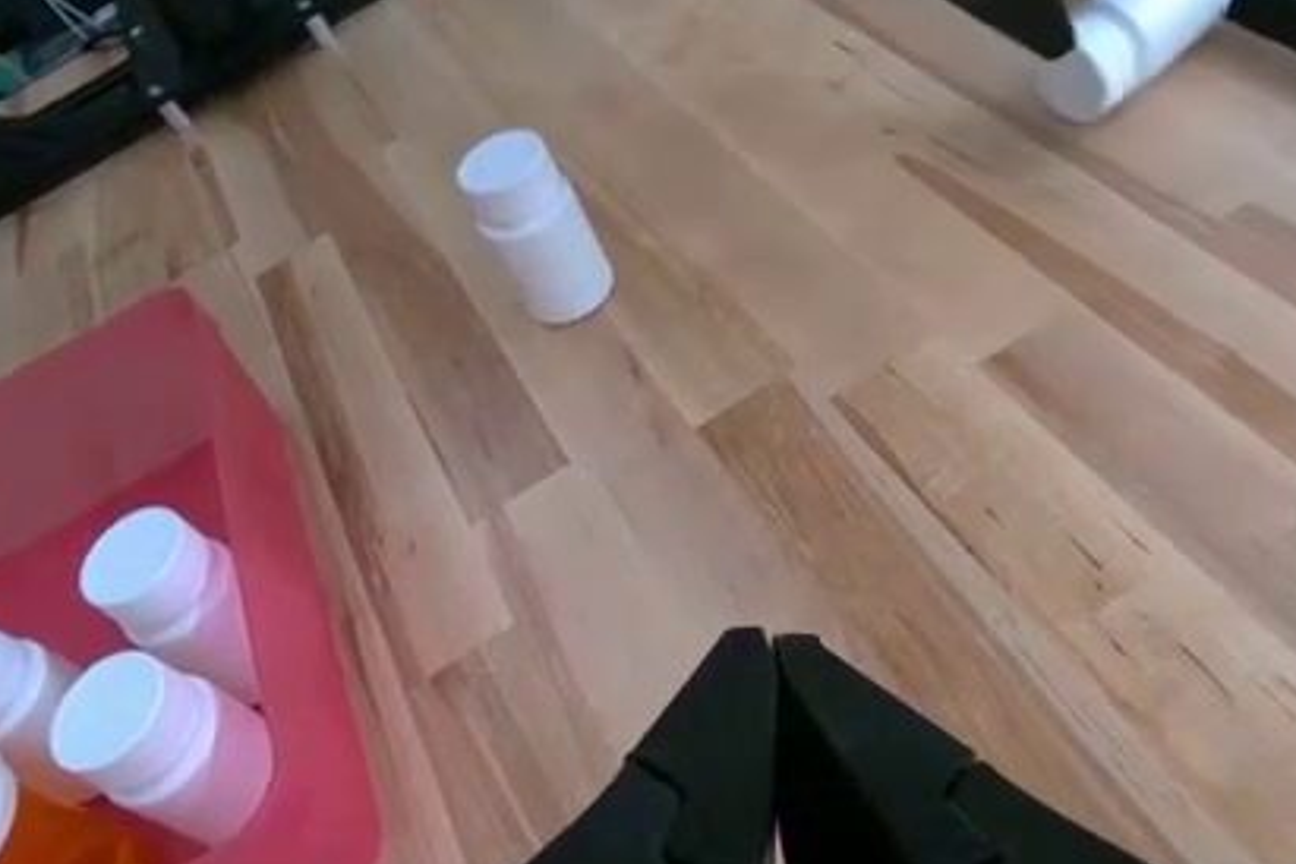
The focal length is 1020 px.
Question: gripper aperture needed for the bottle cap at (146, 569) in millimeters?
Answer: It measures about 34 millimeters.

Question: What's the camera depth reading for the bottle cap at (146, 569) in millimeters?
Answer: 306 millimeters or so.

